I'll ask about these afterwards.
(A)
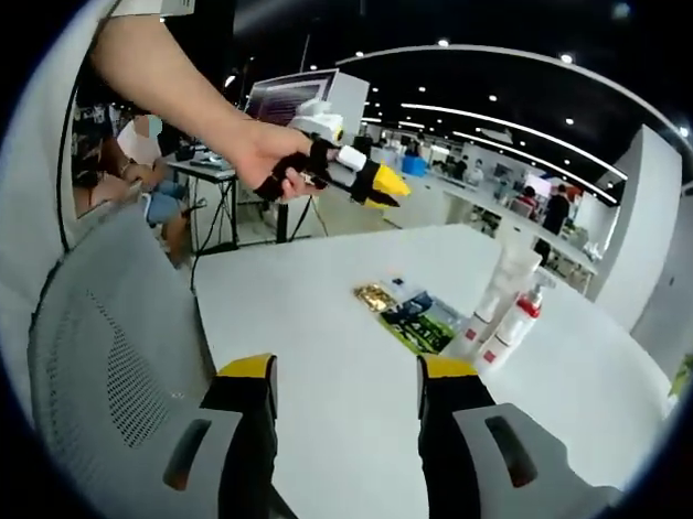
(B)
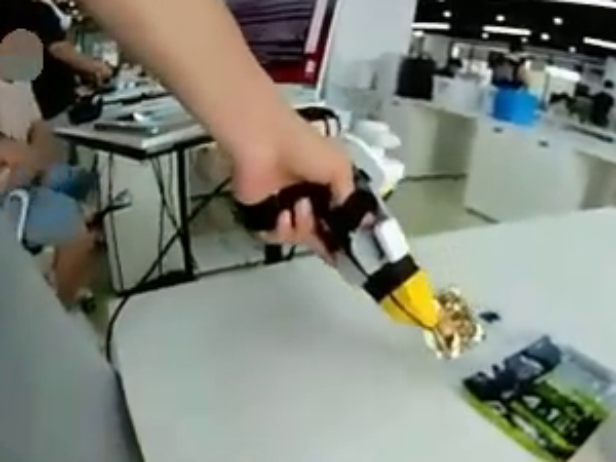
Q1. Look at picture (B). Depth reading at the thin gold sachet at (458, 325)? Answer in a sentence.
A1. Relative to the camera, the thin gold sachet at (458, 325) sits at a depth of 0.344 metres.

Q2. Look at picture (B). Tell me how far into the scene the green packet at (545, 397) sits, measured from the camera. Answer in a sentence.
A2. From the lens, the green packet at (545, 397) is about 0.308 metres away.

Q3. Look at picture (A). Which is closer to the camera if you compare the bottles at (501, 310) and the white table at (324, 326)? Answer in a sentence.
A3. Of the white table at (324, 326) and the bottles at (501, 310), the one nearer the lens is the bottles.

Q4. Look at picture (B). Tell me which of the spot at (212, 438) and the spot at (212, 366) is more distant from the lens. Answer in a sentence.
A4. Comparing the spot at (212, 366) and the spot at (212, 438), the more distant object is the spot at (212, 366).

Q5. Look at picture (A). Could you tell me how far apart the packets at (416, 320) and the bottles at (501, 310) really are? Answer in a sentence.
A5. The actual distance between the packets at (416, 320) and the bottles at (501, 310) is close to 0.148 metres.

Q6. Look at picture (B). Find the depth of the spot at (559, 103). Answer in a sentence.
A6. The spot at (559, 103) appears at a camera distance of 4.796 metres.

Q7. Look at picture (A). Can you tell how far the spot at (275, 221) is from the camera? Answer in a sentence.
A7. The spot at (275, 221) is at a depth of 2.138 metres.

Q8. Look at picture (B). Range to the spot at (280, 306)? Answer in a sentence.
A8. The camera is separated from the spot at (280, 306) by 0.453 metres.

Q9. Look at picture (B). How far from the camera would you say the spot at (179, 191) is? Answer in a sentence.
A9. The distance between the lens and the spot at (179, 191) is 1.629 metres.

